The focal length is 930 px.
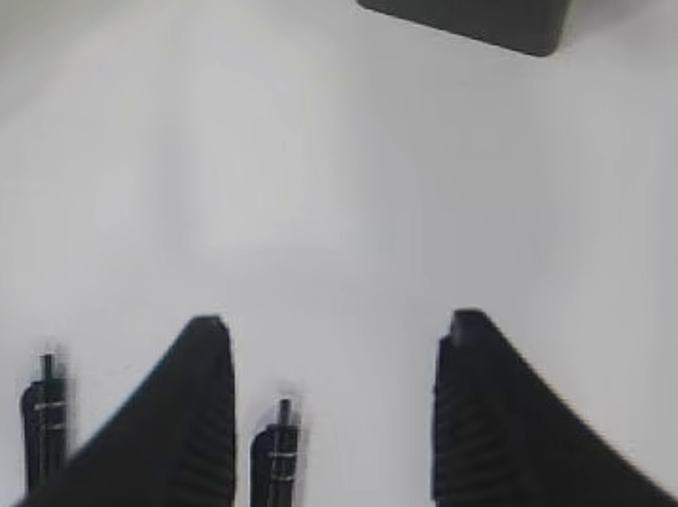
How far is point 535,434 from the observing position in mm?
89

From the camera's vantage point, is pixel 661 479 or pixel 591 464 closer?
pixel 591 464

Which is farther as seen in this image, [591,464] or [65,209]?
[65,209]

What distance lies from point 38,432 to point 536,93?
0.214 meters

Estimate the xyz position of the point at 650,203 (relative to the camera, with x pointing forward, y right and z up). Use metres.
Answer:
(0.311, 0.104, 0.017)

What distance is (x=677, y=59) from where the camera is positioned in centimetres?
30.9

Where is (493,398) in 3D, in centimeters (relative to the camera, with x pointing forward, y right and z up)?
(9.6, 1.5, -1.4)

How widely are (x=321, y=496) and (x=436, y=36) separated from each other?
0.543 ft

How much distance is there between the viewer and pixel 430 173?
0.325 meters

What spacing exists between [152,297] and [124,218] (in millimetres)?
32

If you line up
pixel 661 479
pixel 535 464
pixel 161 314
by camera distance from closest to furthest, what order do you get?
pixel 535 464
pixel 661 479
pixel 161 314

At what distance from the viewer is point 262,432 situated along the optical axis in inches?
12.94

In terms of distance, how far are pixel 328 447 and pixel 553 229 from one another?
108mm

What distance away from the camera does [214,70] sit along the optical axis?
1.118 feet

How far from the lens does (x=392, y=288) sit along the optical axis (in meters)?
0.328

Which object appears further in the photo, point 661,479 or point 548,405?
point 661,479

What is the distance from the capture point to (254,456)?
330 mm

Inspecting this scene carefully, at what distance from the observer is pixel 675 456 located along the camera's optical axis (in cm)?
31.1

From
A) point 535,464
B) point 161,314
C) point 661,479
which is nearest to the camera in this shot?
point 535,464

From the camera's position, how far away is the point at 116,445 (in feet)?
0.289

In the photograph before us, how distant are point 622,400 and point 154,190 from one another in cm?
17.9

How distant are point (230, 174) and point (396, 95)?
6.8cm

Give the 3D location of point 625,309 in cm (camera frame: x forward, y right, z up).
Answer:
(31.3, 9.5, -1.8)
